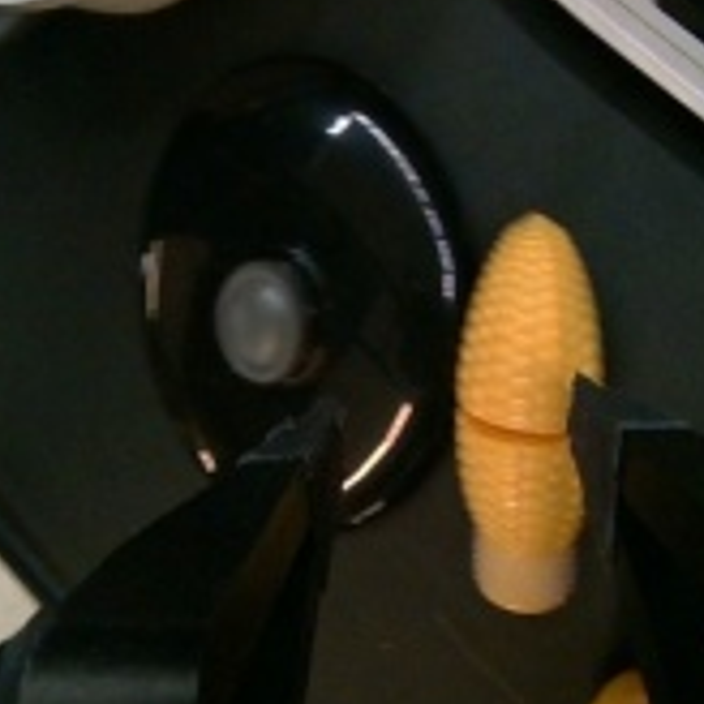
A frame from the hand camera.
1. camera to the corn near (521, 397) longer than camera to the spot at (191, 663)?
Yes
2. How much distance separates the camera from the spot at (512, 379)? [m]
0.169
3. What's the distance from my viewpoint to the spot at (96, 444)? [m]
0.277
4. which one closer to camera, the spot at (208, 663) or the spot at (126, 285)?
spot at (208, 663)
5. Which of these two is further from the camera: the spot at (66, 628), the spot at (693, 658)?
spot at (693, 658)
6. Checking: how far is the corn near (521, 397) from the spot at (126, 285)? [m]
0.159
